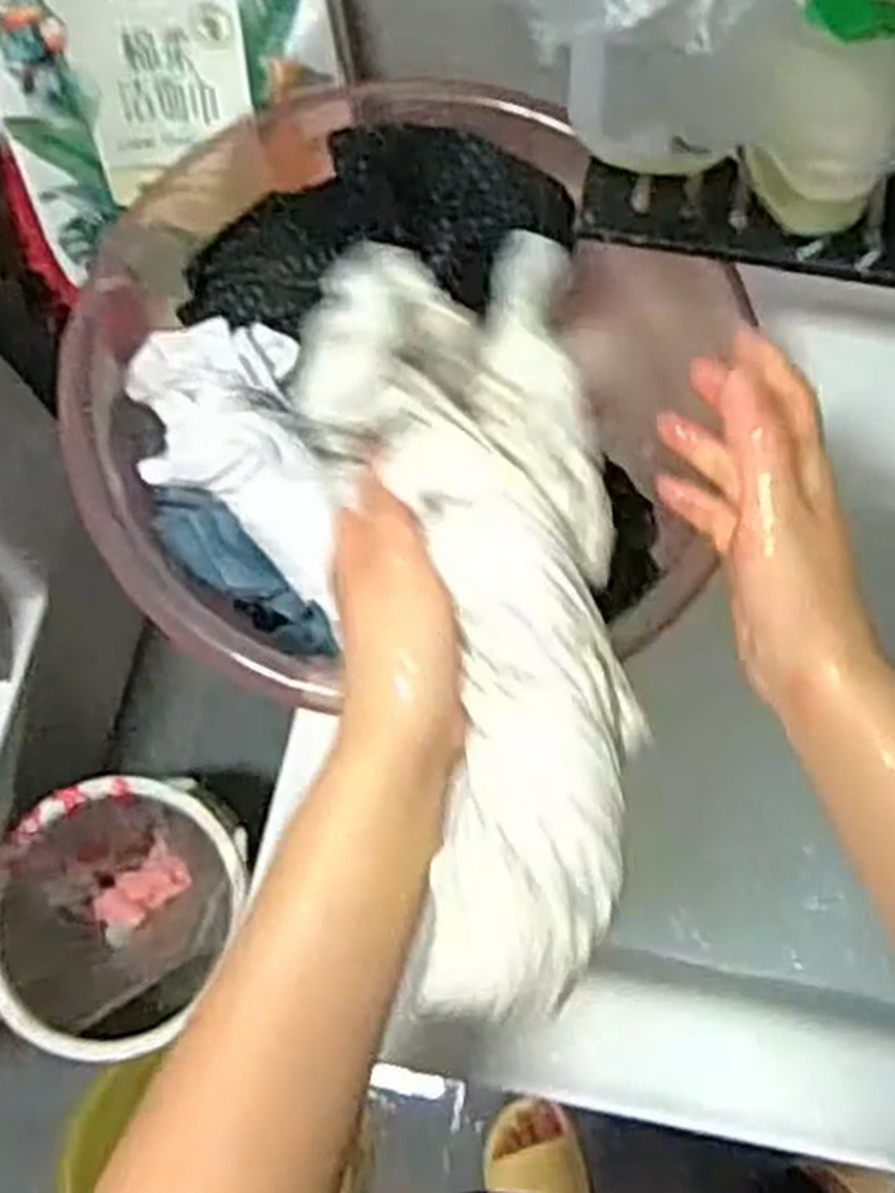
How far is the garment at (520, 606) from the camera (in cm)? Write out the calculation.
Edges: (403, 248), (541, 1015)
Physical size: about 27.1 cm
Size in pixels = sqrt((541 - 403)^2 + (1015 - 248)^2) = 779 px
Focal length: about 1220 px
Depth = focal length * physical size / size in pixels = 1220 * 27.1 / 779 = 42.4 cm
